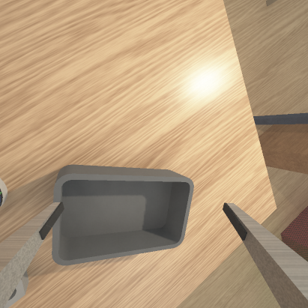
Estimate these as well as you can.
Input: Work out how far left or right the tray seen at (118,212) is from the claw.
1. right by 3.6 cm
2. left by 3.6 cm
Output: 2
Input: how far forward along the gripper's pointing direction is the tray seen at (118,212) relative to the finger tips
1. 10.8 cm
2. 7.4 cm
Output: 1
